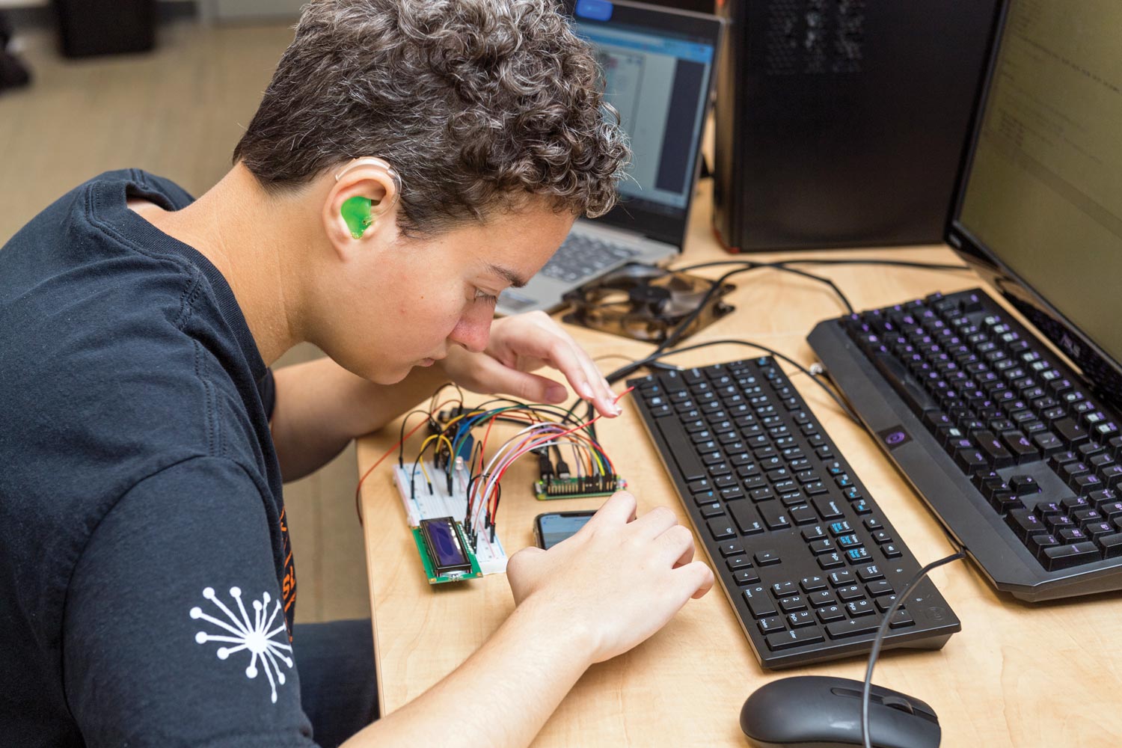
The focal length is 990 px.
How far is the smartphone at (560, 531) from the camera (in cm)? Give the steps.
Opposite edges: (534, 521), (595, 512)
True size parallel to the image plane: about 5.4 cm
Size in pixels = sqrt((595 - 534)^2 + (521 - 512)^2) = 62 px
Distance from the camera = focal length * true size / size in pixels = 990 * 5.4 / 62 = 86.2 cm
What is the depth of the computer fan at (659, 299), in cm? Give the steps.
Opposite edges: (575, 289), (722, 316)
True size parallel to the image plane: about 18.8 cm
Size in pixels = sqrt((722 - 575)^2 + (316 - 289)^2) = 149 px
Distance from the camera = focal length * true size / size in pixels = 990 * 18.8 / 149 = 124.9 cm
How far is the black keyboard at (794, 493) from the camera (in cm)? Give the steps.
Opposite edges: (719, 363), (861, 655)
True size parallel to the image plane: about 27.9 cm
Size in pixels = sqrt((861 - 719)^2 + (655 - 363)^2) = 325 px
Distance from the camera = focal length * true size / size in pixels = 990 * 27.9 / 325 = 85.0 cm
